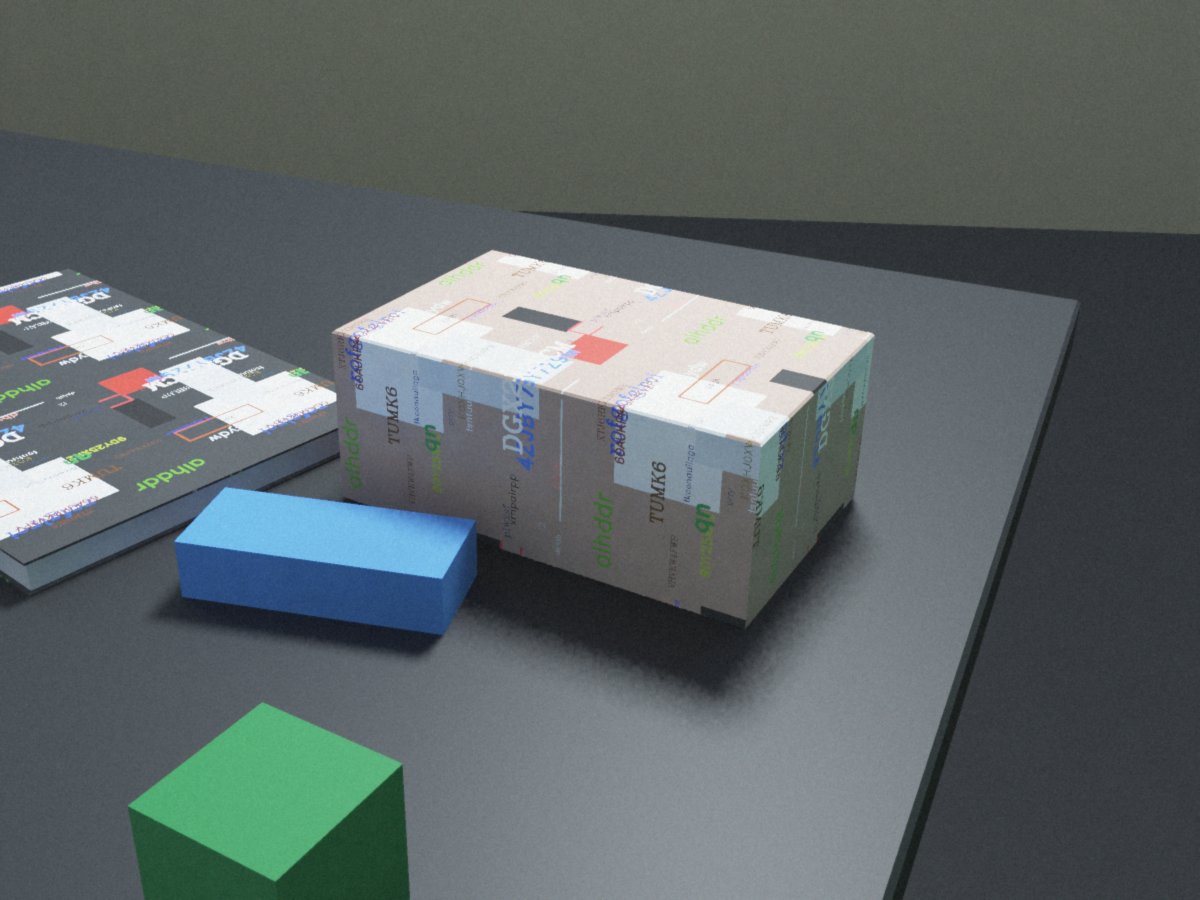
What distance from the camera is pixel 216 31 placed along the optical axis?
10.761ft

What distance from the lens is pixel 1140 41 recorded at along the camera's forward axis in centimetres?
320.8

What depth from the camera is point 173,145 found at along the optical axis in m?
3.414

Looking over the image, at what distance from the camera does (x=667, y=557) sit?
0.433 metres

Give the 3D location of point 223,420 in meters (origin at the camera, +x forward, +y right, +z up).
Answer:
(0.522, -0.144, 0.011)

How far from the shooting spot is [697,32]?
323.8 centimetres

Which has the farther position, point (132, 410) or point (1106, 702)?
point (1106, 702)

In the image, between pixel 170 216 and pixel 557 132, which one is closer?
pixel 170 216

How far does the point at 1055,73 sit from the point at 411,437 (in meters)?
3.140

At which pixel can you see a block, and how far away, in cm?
[329,559], 42.2 cm

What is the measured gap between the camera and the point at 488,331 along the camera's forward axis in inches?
18.46

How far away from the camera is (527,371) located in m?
0.440

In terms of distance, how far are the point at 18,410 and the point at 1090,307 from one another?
2.762 m

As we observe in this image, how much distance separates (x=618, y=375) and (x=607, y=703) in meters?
0.107

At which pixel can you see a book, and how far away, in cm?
(133,425), 51.7 cm

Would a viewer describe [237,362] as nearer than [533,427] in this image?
No

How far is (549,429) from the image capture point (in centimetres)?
43.6

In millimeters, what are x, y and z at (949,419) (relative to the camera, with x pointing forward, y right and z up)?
(567, 145, 13)

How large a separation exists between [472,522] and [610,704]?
0.272 feet
